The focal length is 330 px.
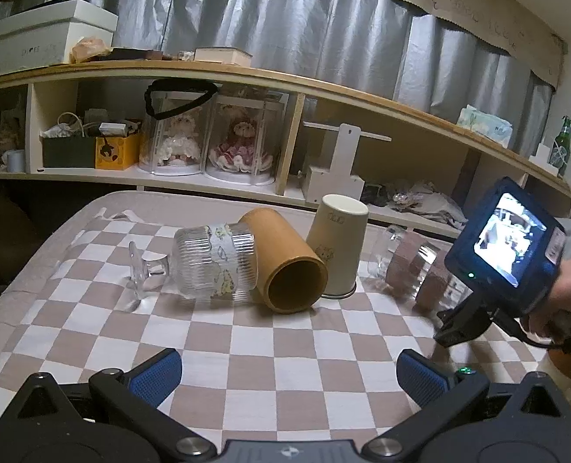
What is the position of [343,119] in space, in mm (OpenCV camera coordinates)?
(175, -347, 953)

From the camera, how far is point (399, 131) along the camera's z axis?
3.183ft

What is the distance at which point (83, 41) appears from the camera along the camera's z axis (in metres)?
0.58

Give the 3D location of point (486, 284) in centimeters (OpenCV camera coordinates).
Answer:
(16.2, 3.8, 22.4)

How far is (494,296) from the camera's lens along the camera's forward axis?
227 mm

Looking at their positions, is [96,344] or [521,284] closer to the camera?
[521,284]

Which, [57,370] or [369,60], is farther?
[369,60]

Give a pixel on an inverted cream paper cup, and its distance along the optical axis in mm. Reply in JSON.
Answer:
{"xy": [336, 250], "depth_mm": 363}

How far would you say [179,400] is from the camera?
213 mm

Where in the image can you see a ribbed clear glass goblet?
(203, 263)

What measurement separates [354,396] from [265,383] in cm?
7.8

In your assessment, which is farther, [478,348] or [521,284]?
[478,348]

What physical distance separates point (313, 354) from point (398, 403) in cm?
9.3

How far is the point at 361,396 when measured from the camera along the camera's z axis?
0.25 m

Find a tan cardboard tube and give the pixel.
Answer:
(286,269)

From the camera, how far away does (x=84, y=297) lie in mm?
287

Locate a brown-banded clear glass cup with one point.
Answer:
(413, 266)

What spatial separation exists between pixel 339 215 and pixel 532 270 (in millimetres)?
206

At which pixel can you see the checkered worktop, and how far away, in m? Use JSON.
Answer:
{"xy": [273, 367], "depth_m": 0.264}

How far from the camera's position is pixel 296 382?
0.830 ft

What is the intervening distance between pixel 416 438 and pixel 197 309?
28.3cm

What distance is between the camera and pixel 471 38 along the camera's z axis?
882mm
